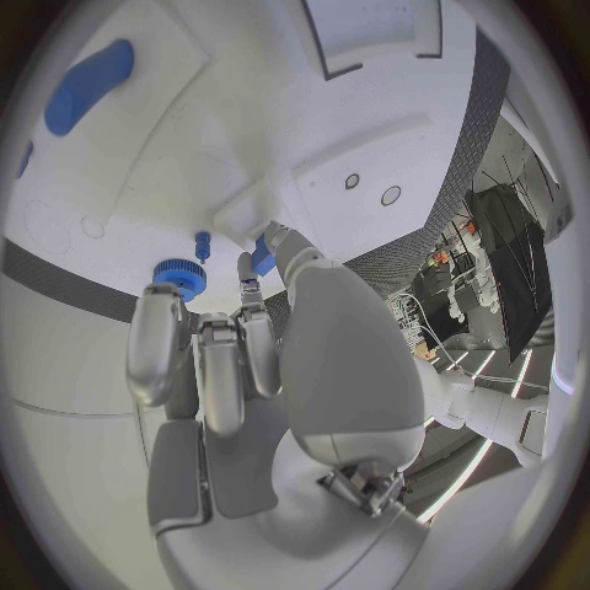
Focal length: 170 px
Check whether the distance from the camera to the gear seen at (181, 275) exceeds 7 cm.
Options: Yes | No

Yes

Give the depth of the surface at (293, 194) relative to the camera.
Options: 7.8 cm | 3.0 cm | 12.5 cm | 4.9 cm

12.5 cm

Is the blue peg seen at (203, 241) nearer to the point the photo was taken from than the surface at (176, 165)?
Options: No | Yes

No

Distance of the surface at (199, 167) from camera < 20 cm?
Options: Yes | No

Yes

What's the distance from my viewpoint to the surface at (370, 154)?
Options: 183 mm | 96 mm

96 mm

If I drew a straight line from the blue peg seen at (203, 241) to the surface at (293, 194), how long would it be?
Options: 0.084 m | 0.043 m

0.084 m

